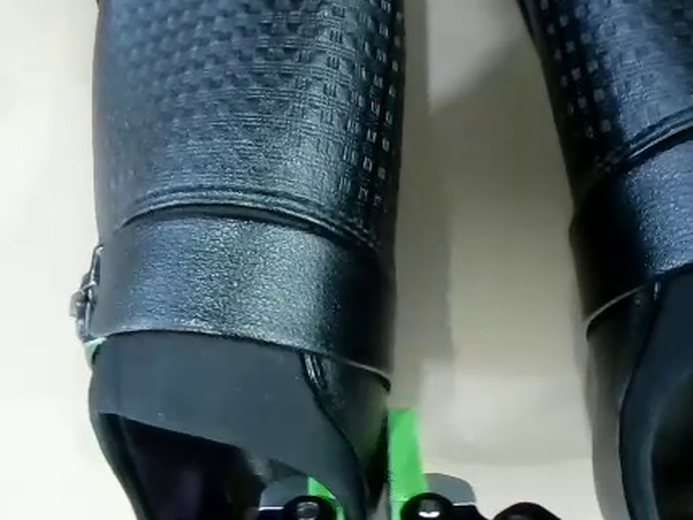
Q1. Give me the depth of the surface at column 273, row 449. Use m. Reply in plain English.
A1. The z-distance from the camera to the surface at column 273, row 449 is 0.102 m.

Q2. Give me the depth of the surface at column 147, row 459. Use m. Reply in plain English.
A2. The z-distance from the camera to the surface at column 147, row 459 is 0.118 m.

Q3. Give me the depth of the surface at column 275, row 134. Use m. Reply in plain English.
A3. The z-distance from the camera to the surface at column 275, row 134 is 0.109 m.

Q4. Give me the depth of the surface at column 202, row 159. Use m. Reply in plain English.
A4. The z-distance from the camera to the surface at column 202, row 159 is 0.110 m.

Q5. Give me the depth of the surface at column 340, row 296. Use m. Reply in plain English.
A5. The z-distance from the camera to the surface at column 340, row 296 is 0.110 m.

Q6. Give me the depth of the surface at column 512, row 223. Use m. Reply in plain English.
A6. The z-distance from the camera to the surface at column 512, row 223 is 0.180 m.

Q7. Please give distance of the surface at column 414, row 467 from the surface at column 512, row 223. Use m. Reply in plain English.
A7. The vector from the surface at column 414, row 467 to the surface at column 512, row 223 has a length of 0.091 m.

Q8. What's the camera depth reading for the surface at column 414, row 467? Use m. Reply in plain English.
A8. In this image, the depth of the surface at column 414, row 467 is roughly 0.118 m.

